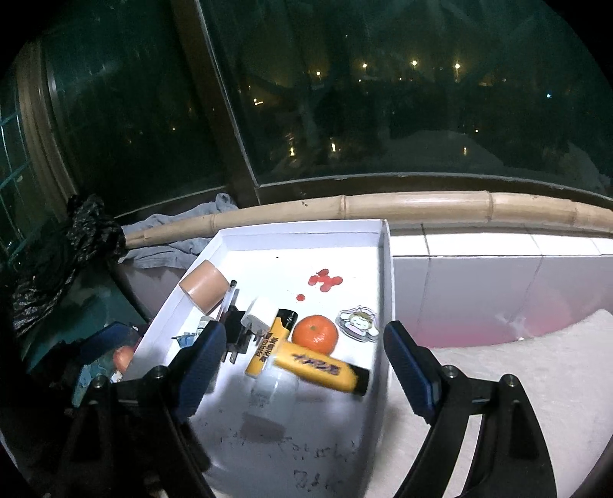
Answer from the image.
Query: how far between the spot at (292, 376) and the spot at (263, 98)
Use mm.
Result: It comes to 372 mm.
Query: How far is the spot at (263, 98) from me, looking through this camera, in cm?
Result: 30.2 cm from the camera.
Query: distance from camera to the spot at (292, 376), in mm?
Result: Estimated at 167 mm.
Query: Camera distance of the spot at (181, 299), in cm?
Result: The camera is 27.7 cm from the spot at (181, 299).
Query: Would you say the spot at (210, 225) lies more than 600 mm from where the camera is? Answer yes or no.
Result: No.
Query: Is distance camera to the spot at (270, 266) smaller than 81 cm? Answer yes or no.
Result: Yes.
